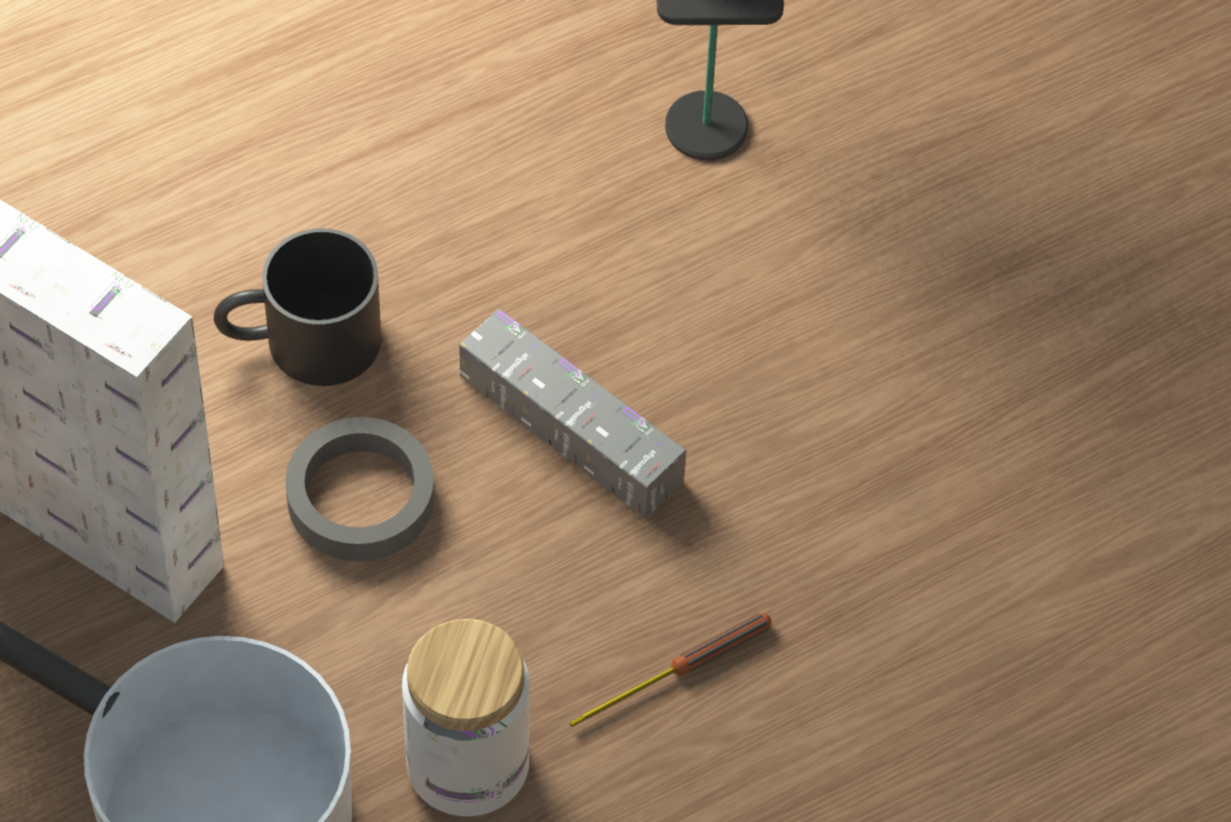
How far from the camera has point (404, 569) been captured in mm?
2615

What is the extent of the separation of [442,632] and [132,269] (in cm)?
45.8

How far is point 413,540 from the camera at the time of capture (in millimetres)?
2626

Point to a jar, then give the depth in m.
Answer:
(466, 717), 2.404 m

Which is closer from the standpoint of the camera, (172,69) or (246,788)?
(246,788)

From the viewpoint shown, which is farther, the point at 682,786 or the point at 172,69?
the point at 172,69

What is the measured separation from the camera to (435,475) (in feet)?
8.713

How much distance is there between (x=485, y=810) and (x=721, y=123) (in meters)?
0.590

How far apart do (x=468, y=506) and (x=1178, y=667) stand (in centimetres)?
50.0

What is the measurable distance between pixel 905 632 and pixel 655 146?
44.1cm

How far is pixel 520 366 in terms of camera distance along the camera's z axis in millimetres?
2654

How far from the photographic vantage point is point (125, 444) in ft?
7.915

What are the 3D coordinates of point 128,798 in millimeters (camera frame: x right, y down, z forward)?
(-322, 256, 2512)

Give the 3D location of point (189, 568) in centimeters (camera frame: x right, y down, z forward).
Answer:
(-28.7, 10.6, 256.0)

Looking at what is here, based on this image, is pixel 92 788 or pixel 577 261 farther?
pixel 577 261

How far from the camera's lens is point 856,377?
2.707 m

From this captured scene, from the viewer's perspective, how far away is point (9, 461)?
2.553m

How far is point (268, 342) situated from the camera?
8.860 ft
